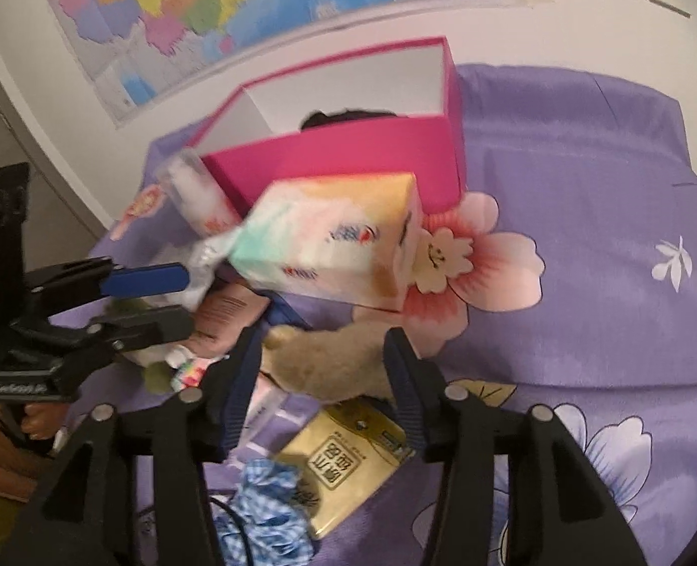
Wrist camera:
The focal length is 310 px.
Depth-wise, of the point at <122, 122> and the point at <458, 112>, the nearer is the point at <458, 112>.
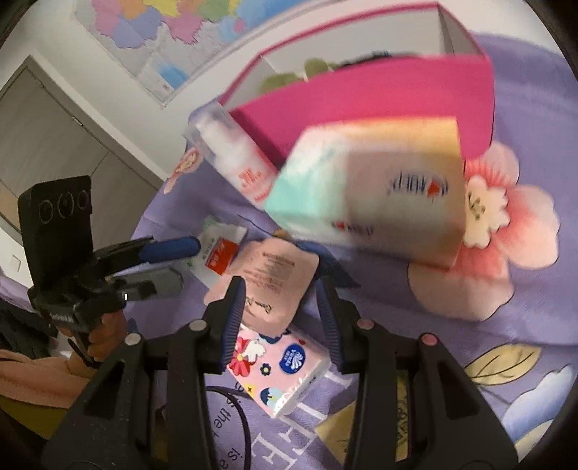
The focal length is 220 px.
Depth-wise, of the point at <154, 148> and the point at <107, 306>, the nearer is the point at <107, 306>.
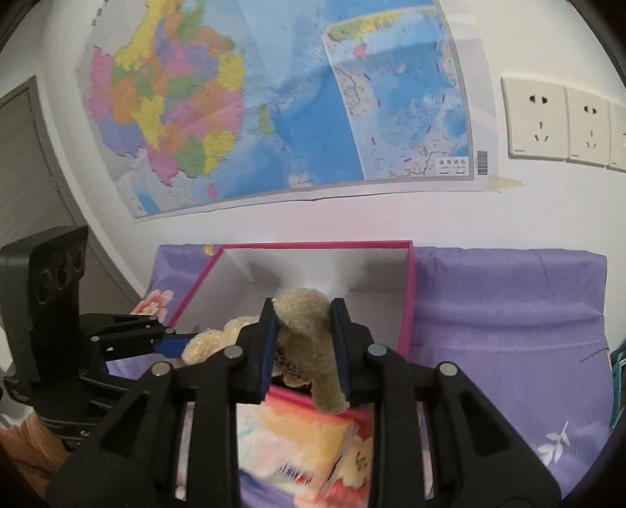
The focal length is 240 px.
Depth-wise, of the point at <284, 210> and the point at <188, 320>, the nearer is the point at <188, 320>.
